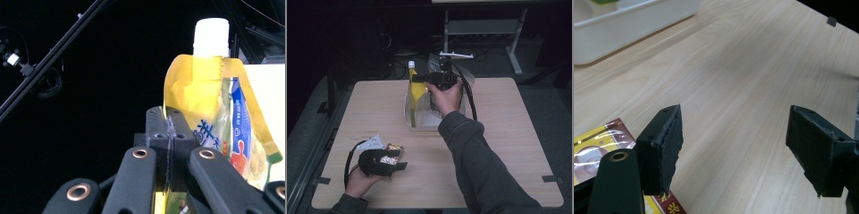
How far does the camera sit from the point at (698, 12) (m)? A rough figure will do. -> 0.32 m
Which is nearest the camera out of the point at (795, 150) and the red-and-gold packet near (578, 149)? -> The point at (795, 150)
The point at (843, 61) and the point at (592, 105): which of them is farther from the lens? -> The point at (843, 61)
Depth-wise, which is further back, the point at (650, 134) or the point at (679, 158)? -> The point at (679, 158)
